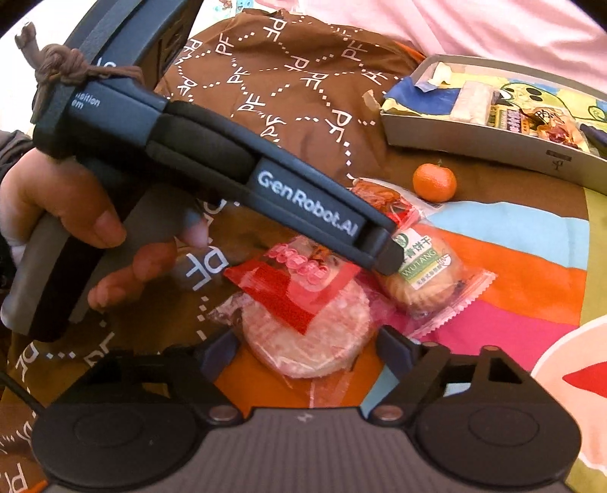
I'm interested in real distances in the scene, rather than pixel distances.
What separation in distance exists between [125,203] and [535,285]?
0.756 feet

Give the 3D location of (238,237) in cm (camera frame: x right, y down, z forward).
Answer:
(-5.0, -1.9, 20.2)

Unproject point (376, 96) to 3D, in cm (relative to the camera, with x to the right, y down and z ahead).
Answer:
(7.4, -17.7, 25.3)

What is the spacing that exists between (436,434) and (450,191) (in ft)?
0.630

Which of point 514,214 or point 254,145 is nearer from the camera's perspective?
point 254,145

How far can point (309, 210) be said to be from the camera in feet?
0.252

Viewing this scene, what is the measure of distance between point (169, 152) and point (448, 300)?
0.151 meters

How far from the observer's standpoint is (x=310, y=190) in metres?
0.076

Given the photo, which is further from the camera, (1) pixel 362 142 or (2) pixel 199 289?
(1) pixel 362 142

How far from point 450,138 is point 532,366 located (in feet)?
0.620

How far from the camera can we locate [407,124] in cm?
21.9

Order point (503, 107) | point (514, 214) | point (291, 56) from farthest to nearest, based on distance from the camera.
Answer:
point (291, 56) > point (503, 107) > point (514, 214)

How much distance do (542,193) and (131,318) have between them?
313 mm

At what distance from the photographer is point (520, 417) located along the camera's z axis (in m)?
0.043

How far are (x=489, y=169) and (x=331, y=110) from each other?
0.523ft

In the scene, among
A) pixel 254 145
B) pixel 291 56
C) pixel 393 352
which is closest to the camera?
pixel 254 145

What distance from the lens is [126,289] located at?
109 mm

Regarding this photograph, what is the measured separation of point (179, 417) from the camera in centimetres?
5.0

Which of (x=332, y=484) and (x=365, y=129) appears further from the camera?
(x=365, y=129)

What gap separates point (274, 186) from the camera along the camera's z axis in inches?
2.90

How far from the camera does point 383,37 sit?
291 millimetres

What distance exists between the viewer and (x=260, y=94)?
0.897ft

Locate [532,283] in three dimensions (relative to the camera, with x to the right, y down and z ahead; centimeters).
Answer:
(14.7, 1.3, 13.9)
